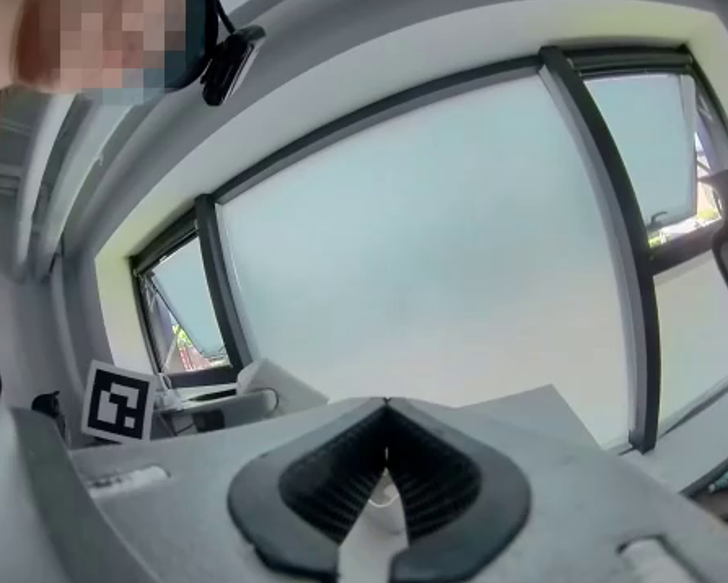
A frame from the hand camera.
- Is the separation between the spot at pixel column 582, row 414 and the camera under 0.5m? True or false?
= false
- What's the distance to the spot at pixel column 530, row 127 from the camera position? (Unit: m) Number only.
= 0.682
- The spot at pixel column 188, row 349 nearer to the lens than the spot at pixel column 613, row 232? True or false?
= false
